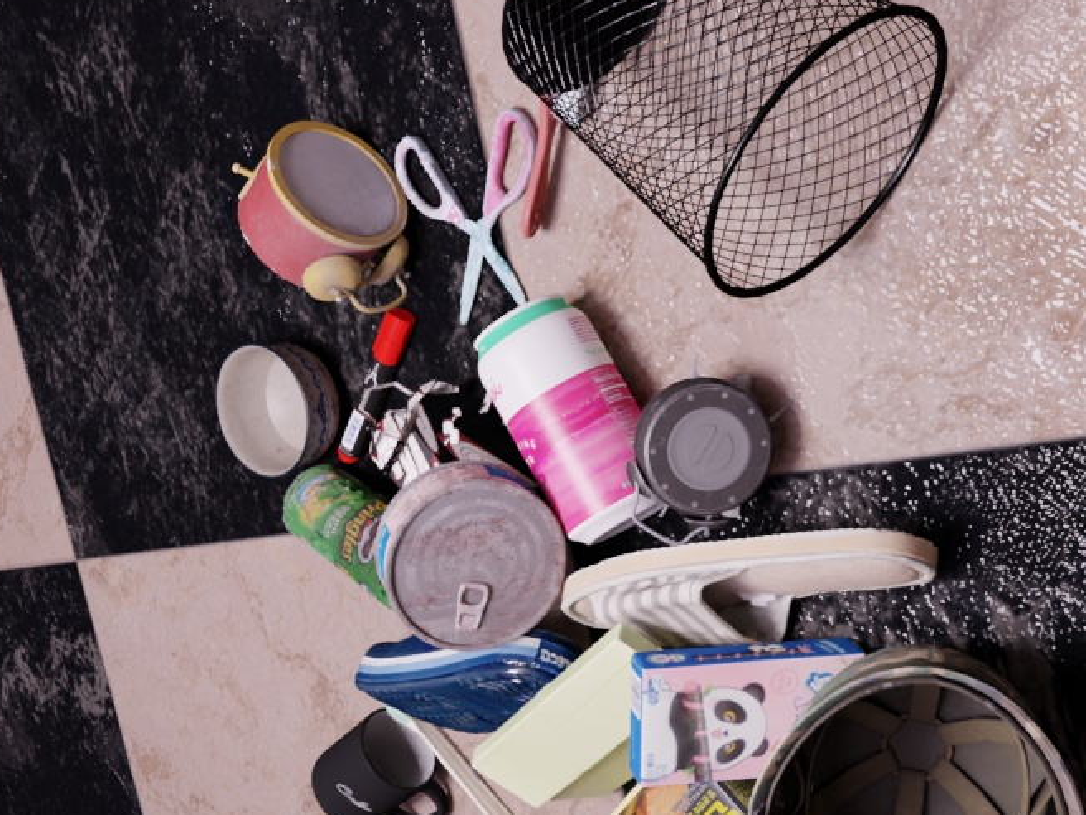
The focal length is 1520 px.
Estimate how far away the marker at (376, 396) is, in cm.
124.8
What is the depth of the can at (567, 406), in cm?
108.0
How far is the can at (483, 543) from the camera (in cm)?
107.5
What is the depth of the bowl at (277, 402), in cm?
129.5
